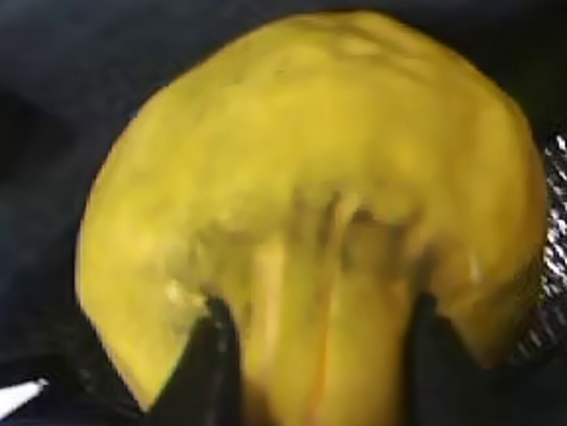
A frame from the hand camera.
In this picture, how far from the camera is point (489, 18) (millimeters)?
Approximately 136 mm.
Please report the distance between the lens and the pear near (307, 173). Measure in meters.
Approximately 0.105 m.
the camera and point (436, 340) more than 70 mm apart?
Yes.
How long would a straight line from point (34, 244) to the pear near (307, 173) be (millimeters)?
Approximately 85 mm.
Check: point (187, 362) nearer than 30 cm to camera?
Yes.
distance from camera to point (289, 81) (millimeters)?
Approximately 111 mm.
